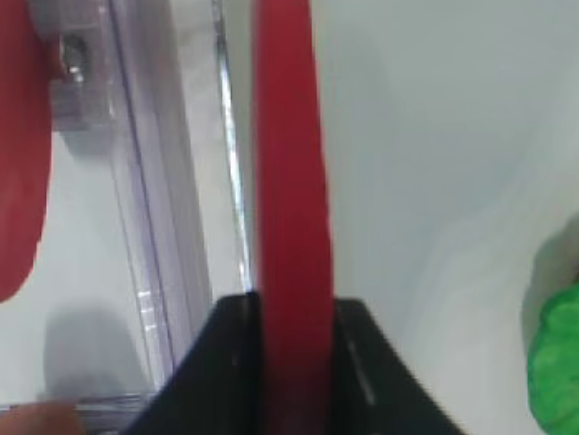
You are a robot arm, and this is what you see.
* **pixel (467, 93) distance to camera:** 21.3 centimeters
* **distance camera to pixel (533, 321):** 24.9 centimeters
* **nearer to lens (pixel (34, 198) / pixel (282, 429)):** pixel (282, 429)
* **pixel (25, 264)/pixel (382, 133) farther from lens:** pixel (382, 133)
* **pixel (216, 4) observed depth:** 19.8 centimeters
